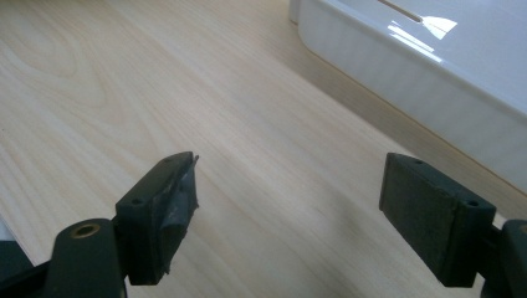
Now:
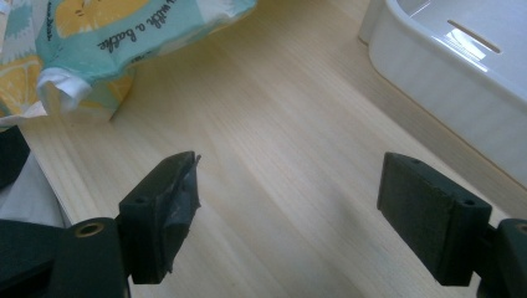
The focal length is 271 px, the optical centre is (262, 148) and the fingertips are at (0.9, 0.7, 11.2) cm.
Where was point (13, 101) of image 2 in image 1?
out of view
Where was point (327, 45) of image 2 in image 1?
[258, 28]
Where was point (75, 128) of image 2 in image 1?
[5, 132]
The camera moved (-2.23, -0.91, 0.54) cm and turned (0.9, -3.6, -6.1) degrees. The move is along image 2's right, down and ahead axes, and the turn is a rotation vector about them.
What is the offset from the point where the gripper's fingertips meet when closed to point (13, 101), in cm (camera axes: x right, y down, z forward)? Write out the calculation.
Match in image 1: out of view, so can't triangulate
Depth by eye ≈ 11.9 cm
Right of the camera ≈ -11.1 cm
Down from the camera ≈ -2.1 cm
Offset = (right, down, depth) - fingertips = (-11.1, -2.1, 11.9) - (0.9, 0.7, 11.2) = (-12.0, -2.8, 0.7) cm
Would closing now pinch that exact spot? no
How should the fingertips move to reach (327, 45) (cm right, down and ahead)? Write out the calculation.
Match in image 1: (258, 28)
Lens distortion: small
Corrected for the turn = (258, 28) rotated by (-0.9, 3.6, 6.1) degrees = (287, 34)
Parallax in x = 287 - 327 = -40 px
Pixels from centre = 287 - 262 = 25 px
Depth = (focal length · move right - pixels from centre · move ahead) / parallax = (271 · (-2.23) - 25 · 0.54) / (-40) = (-604.33 - 13.5) / (-40) = -617.83 / (-40) = 15.4 cm
Right of the camera = (x - centre x) · depth / focal length = (327 - 262) · 15.4 / 271 = 3.7 cm
Down from the camera = (y - centre y) · depth / focal length = (45 - 148) · 15.4 / 271 = -5.9 cm
Offset = (right, down, depth) - fingertips = (3.7, -5.9, 15.4) - (0.9, 0.7, 11.2) = (2.8, -6.6, 4.2) cm
Would closing now pinch that exact spot? no
